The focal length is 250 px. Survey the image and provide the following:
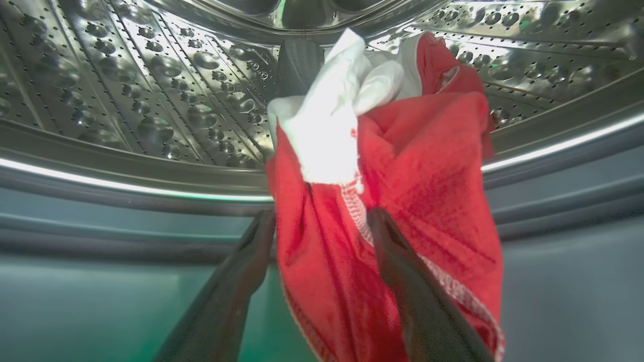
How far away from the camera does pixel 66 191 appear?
0.377 feet

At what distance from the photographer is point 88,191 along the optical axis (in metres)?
0.118
